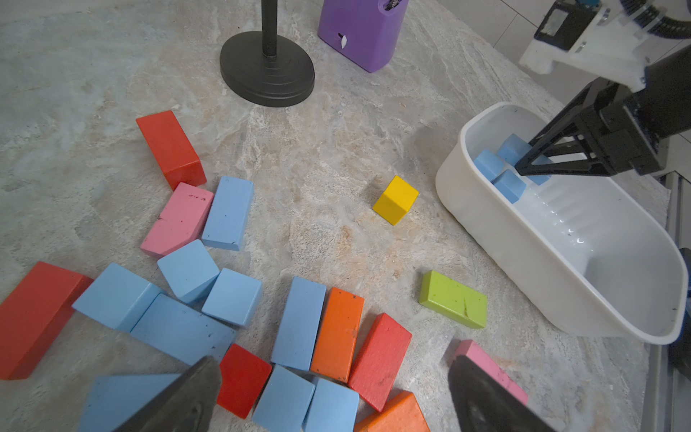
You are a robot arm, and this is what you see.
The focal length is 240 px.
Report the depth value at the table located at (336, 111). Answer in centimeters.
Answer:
About 29.7 centimetres.
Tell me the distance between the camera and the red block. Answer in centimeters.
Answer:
It's roughly 19.4 centimetres from the lens.
